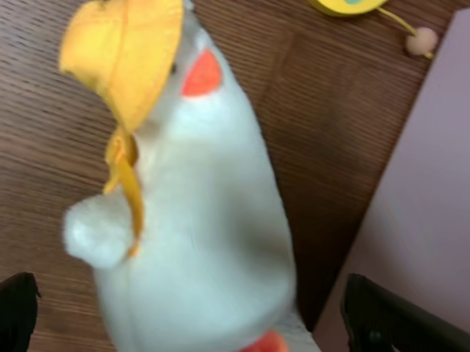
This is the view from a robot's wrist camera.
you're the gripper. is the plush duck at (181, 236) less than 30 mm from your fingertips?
yes
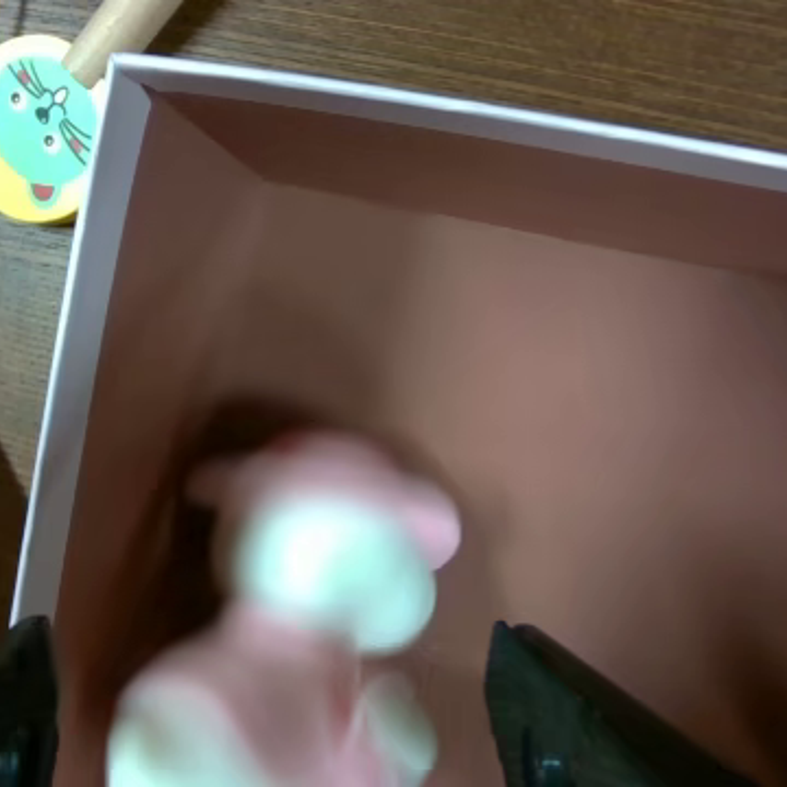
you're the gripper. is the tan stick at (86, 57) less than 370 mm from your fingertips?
yes
